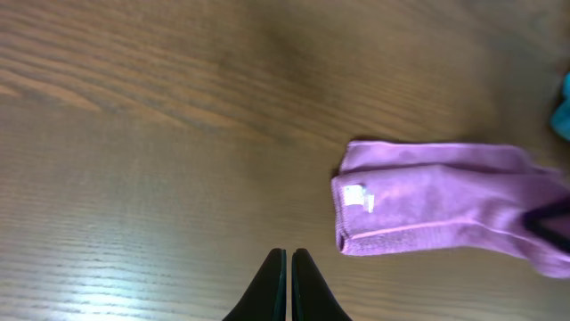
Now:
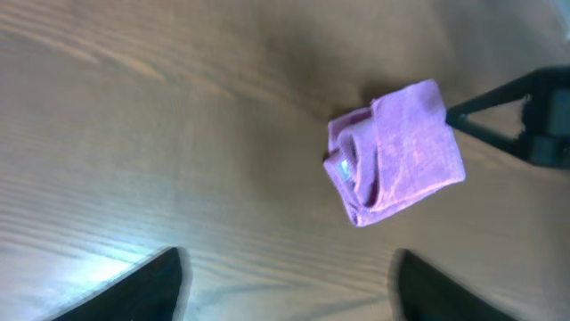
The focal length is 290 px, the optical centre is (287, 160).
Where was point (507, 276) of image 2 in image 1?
[483, 292]
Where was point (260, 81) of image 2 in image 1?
[215, 105]
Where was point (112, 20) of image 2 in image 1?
[31, 43]
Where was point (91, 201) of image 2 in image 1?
[18, 259]
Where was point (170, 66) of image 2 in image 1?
[108, 94]
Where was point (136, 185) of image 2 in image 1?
[74, 236]
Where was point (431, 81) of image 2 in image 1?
moved
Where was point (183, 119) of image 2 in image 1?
[127, 155]
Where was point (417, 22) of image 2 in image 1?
[389, 29]
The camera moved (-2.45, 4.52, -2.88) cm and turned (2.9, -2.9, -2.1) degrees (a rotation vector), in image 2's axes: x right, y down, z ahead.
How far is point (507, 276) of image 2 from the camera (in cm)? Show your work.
In image 1: (483, 292)
Lens distortion: small
Corrected for the turn = (483, 292) rotated by (-2.9, 2.9, 2.1) degrees = (505, 323)
Shift in y = 323 - 276 = 47 px
Pixels from centre = 323 - 160 = 163 px
Depth = (focal length · move down - pixels from centre · move ahead) / shift = (290 · 4.52 - 163 · (-2.88)) / 47 = (1310.8 - (-469.44)) / 47 = 1780.24 / 47 = 37.9 cm
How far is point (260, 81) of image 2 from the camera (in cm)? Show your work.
In image 1: (215, 105)
Lens distortion: small
Corrected for the turn = (215, 105) rotated by (-2.9, 2.9, 2.1) degrees = (233, 118)
Shift in y = 118 - 81 = 37 px
Pixels from centre = 118 - 160 = -42 px
Depth = (focal length · move down - pixels from centre · move ahead) / shift = (290 · 4.52 - (-42) · (-2.88)) / 37 = (1310.8 - 120.96) / 37 = 1189.84 / 37 = 32.2 cm
